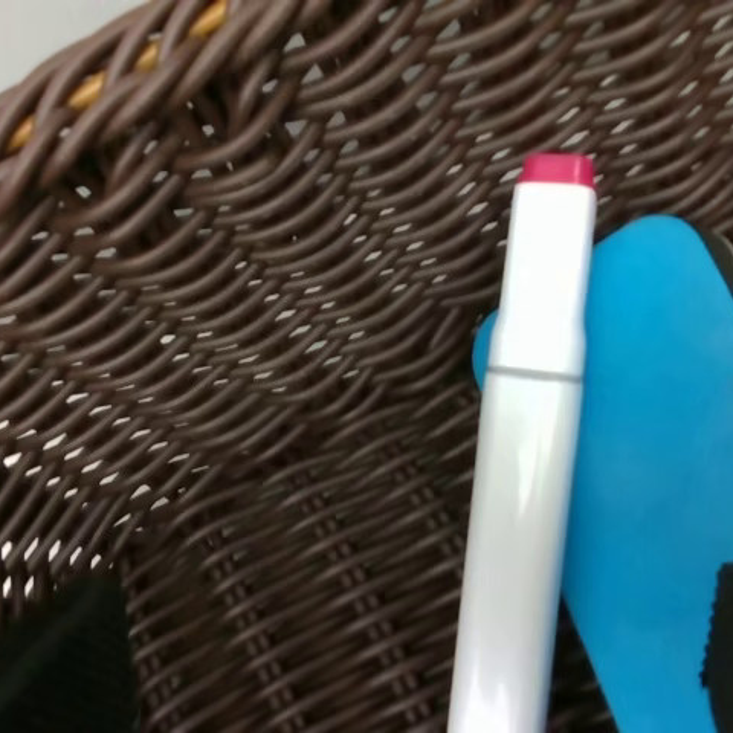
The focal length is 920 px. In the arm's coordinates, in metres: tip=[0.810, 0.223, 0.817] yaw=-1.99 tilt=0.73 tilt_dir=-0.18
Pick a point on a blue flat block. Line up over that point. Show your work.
Blue flat block: pixel (675, 460)
Where the gripper would land: (448, 607)
Error right in the image ≈ 0.037 m
Error up in the image ≈ 0.022 m
Image right, in the arm's axes = (cos(yaw), sin(yaw)) = (cos(-1.99), sin(-1.99)) = (-0.407, -0.913)
Image up, in the arm's axes = (-sin(yaw), cos(yaw)) = (0.913, -0.407)
Move = error right * image right + error up * image up = 0.037 * (-0.407, -0.913) + 0.022 * (0.913, -0.407) = (0.005, -0.043) m
Target = tip + move = (0.810, 0.223) + (0.005, -0.043) = (0.815, 0.180) m
Length of the move = sqrt(0.005^2 + (-0.043)^2) = 0.043 m
Lined up before moving (within 0.02 m)? 0.043 >= 0.02, so no
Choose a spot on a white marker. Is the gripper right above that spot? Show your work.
White marker: pixel (530, 460)
Where the gripper would land: (448, 607)
Error right in the image ≈ 0.014 m
Error up in the image ≈ 0.022 m
Image right, in the arm's axes = (cos(yaw), sin(yaw)) = (cos(-1.99), sin(-1.99)) = (-0.407, -0.913)
Image up, in the arm's axes = (-sin(yaw), cos(yaw)) = (0.913, -0.407)
Move = error right * image right + error up * image up = 0.014 * (-0.407, -0.913) + 0.022 * (0.913, -0.407) = (0.014, -0.022) m
Target = tip + move = (0.810, 0.223) + (0.014, -0.022) = (0.824, 0.201) m
Length of the move = sqrt(0.014^2 + (-0.022)^2) = 0.026 m
Lined up (within 0.02 m)? 0.026 >= 0.02, so no
